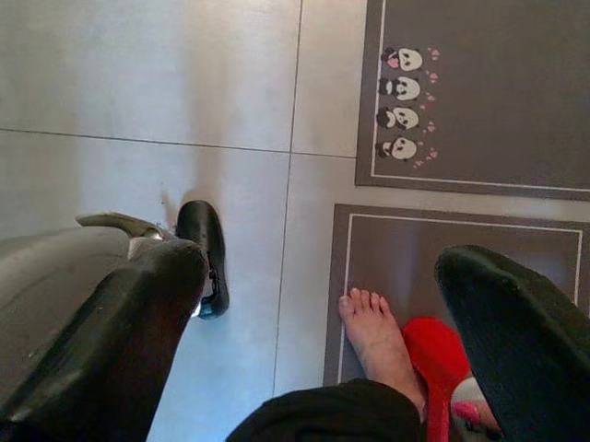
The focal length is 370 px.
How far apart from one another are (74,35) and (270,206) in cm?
43.0

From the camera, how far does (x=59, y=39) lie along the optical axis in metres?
0.611

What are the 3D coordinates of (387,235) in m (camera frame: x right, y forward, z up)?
(0.172, 0.649, -0.030)

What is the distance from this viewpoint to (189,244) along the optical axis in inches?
4.01

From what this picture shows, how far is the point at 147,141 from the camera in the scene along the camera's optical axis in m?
0.630

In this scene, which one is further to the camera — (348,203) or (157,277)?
(348,203)

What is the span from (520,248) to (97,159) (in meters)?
0.763

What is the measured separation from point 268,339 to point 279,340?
0.020m

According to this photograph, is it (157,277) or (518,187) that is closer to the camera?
(157,277)

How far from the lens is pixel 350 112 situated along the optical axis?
25.48 inches

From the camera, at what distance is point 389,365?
55.6 cm

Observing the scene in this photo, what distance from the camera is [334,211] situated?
64.6 cm

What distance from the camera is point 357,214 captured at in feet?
2.105

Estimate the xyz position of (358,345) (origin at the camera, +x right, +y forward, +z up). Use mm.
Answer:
(109, 588, -203)

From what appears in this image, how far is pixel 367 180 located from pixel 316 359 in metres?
0.337

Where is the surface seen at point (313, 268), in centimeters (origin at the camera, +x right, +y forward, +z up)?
(4.3, 66.5, -9.0)

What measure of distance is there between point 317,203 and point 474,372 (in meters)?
0.571

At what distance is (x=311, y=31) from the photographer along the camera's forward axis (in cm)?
63.2

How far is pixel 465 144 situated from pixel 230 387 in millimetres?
602

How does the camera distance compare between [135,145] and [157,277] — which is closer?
[157,277]

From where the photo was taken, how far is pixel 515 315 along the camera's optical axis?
7.0 cm
